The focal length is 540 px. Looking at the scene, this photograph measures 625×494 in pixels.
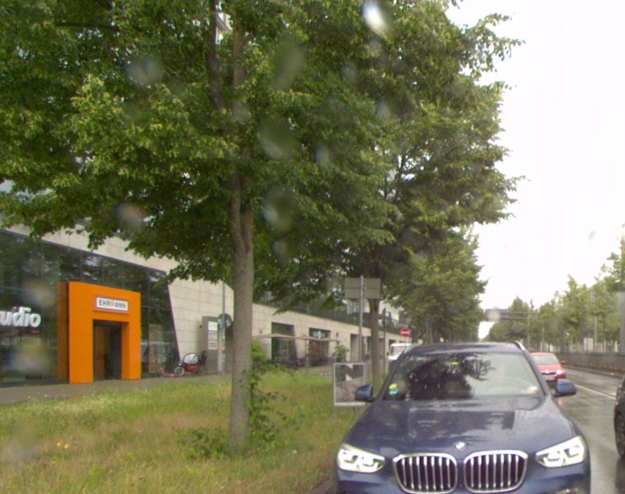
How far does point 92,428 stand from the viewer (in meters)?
9.86

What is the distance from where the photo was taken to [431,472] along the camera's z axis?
3196 millimetres

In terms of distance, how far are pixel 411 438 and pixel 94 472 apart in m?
5.00

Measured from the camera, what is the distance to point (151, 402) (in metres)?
14.9

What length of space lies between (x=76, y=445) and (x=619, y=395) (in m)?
7.90

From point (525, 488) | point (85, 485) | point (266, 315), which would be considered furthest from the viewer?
point (266, 315)

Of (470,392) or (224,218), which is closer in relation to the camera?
(470,392)

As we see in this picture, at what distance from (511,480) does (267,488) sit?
3.60 meters

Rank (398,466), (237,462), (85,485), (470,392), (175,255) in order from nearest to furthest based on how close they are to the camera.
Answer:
(398,466) → (85,485) → (470,392) → (237,462) → (175,255)

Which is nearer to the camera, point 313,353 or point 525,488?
point 525,488

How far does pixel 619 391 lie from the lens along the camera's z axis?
6878mm

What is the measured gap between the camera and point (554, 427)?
3.81 m

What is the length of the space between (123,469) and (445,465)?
16.8 feet

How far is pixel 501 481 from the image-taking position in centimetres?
296

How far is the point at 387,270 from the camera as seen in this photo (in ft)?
54.5

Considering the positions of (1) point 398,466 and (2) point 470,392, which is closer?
(1) point 398,466

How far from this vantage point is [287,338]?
4637cm

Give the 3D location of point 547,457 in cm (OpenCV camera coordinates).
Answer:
(151, 135, 316)

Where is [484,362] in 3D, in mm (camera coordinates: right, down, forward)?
(1671, 1087, 5077)

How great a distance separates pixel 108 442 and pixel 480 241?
3116cm

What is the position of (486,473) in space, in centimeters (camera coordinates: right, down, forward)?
(105, 138, 307)

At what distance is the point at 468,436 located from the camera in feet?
12.1

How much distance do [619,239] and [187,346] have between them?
24004mm
